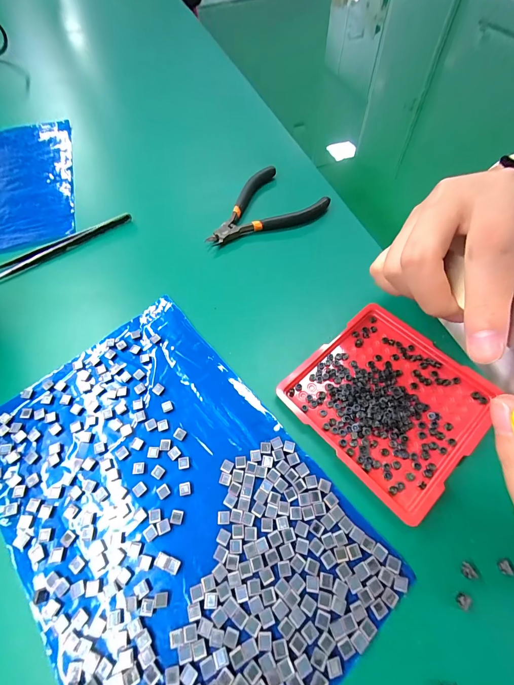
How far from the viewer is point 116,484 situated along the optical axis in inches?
6.63

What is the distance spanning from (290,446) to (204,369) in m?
0.075

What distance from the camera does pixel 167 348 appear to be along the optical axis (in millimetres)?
212

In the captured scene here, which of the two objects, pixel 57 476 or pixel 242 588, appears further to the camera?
pixel 57 476

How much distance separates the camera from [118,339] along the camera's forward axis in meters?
0.217

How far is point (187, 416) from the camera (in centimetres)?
18.8

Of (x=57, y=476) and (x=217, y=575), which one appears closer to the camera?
(x=217, y=575)

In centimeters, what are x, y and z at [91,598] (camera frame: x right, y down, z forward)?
(-8.0, 12.4, 14.4)

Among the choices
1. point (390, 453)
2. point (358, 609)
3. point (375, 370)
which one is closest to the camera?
point (358, 609)

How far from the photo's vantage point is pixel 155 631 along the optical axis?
13.7 centimetres

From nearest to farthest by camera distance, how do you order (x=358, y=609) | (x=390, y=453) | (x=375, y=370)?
(x=358, y=609) → (x=390, y=453) → (x=375, y=370)

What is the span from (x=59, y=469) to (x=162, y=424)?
6.3 centimetres

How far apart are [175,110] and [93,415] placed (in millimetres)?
1250

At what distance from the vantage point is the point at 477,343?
120 mm

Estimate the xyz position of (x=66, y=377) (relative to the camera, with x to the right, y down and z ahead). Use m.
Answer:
(-0.130, 0.024, 0.203)

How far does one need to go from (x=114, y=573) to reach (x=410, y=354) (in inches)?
8.36

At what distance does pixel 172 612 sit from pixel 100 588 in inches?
1.49

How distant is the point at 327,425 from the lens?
0.180m

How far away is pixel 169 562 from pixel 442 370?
7.65 inches

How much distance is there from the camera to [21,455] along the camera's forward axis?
0.178 meters

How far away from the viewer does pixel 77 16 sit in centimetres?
152.5

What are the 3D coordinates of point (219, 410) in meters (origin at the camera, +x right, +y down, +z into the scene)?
(-0.024, 0.043, 0.189)

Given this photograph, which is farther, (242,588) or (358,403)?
(358,403)
